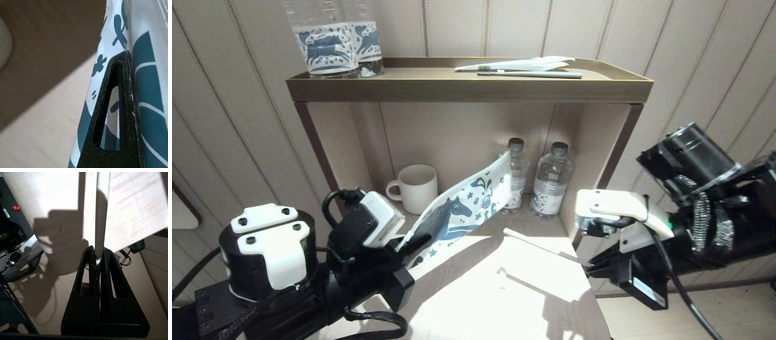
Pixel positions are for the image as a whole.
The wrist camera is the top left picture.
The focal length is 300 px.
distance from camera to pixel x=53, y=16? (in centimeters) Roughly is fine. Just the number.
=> 34
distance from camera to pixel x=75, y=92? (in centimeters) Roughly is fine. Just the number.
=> 27
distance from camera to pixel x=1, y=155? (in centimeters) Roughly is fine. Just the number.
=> 26
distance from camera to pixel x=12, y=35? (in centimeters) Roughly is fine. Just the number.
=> 34
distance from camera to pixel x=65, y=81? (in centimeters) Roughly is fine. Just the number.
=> 28
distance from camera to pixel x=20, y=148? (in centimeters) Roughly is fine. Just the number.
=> 26
